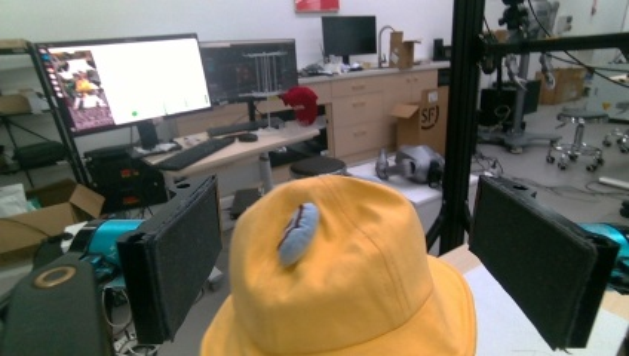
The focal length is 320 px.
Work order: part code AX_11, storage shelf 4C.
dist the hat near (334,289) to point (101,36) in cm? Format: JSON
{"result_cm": 289}
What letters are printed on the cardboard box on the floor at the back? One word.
SF
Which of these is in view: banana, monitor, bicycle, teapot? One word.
Monitor
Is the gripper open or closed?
The gripper is open, with its two black jaws wide apart.
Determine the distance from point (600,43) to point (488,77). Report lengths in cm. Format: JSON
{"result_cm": 334}
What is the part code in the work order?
The part code is AX_11.
